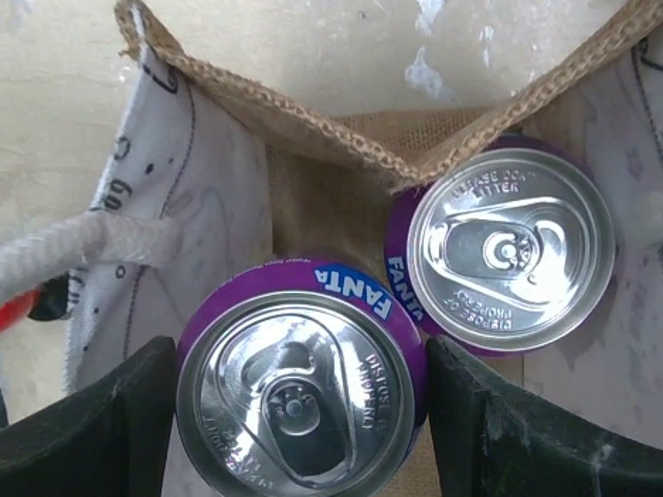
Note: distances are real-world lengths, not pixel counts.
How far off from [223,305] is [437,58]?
18.6 cm

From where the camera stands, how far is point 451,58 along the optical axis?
261mm

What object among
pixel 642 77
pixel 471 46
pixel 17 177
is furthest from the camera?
pixel 17 177

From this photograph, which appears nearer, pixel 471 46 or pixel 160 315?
pixel 160 315

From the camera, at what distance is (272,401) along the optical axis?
120 millimetres

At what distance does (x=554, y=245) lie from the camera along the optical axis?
148 millimetres

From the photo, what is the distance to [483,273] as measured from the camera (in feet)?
0.49

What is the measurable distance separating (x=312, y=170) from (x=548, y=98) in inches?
6.47

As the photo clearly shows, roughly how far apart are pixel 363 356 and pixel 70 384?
0.06 meters

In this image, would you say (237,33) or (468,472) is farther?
(237,33)

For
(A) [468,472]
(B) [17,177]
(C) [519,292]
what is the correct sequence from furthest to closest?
(B) [17,177] > (C) [519,292] > (A) [468,472]

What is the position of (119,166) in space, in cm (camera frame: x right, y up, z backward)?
(-4.3, 1.7, -11.3)

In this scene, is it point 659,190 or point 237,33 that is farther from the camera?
point 237,33

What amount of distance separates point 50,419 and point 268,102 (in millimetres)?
83

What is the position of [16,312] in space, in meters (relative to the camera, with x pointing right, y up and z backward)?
(-0.127, -0.026, -0.217)

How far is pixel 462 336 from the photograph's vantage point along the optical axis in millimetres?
154

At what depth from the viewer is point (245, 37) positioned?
0.877 feet

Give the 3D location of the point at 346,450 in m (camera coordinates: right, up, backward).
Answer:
(0.003, -0.045, -0.121)

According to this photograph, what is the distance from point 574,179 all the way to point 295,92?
0.505ft

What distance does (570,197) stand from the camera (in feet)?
0.48

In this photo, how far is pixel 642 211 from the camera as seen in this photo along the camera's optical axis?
0.13 metres

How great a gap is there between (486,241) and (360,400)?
57 millimetres

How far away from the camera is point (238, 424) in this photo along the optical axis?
121 mm
